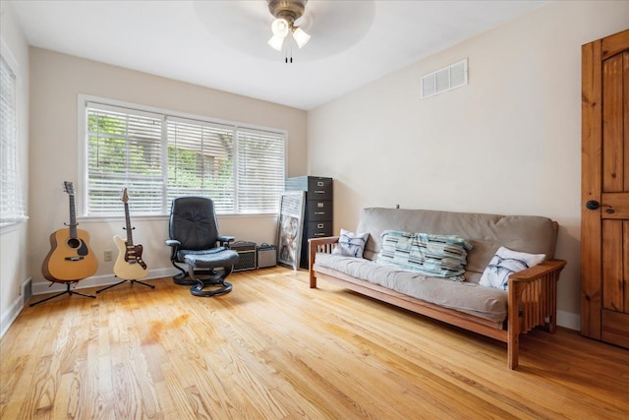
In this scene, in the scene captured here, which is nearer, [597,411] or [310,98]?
[597,411]

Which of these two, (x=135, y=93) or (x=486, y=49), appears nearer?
(x=486, y=49)

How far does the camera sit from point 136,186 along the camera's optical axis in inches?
145

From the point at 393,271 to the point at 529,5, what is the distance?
2.42m

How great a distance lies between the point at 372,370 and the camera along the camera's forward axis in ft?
5.75

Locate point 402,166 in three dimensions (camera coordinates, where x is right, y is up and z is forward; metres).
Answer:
(1.04, 0.51, 3.53)

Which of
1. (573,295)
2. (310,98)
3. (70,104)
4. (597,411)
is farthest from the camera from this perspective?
(310,98)

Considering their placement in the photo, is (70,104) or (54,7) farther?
(70,104)

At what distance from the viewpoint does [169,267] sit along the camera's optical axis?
3.91 meters

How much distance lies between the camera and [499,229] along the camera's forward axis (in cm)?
248

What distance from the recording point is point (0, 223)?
214 centimetres

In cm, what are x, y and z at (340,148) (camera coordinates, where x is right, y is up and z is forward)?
(39, 92, 443)

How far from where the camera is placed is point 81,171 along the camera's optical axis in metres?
3.34

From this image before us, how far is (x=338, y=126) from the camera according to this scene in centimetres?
448

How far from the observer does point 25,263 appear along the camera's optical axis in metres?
2.94

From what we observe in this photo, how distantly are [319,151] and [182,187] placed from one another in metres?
2.15

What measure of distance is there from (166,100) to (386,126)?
112 inches

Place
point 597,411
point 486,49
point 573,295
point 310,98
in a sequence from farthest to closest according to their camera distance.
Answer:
point 310,98, point 486,49, point 573,295, point 597,411

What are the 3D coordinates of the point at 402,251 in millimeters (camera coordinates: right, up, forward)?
(825, -387, 2799)

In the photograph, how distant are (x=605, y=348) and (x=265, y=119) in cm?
451

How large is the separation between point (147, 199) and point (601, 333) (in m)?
4.55

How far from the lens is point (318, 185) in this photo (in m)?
4.39

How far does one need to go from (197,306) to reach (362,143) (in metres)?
2.83
